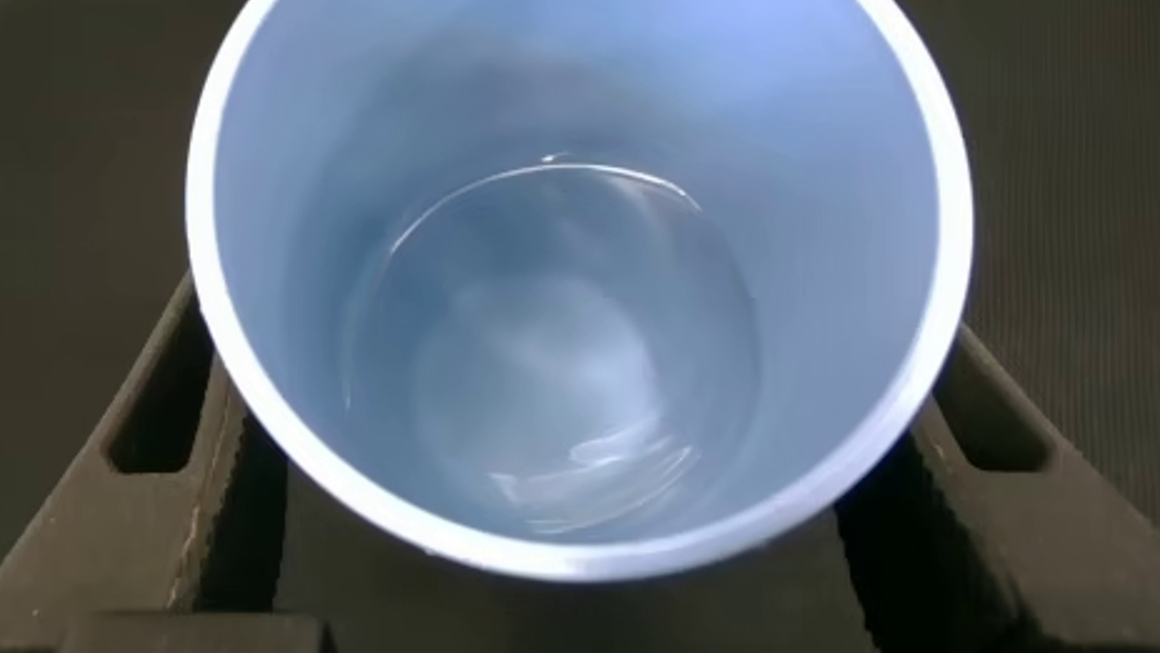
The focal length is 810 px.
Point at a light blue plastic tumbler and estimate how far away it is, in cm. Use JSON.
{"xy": [578, 183], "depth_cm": 13.1}
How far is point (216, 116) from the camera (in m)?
0.079
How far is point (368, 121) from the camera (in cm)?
10.9
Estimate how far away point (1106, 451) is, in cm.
18.5
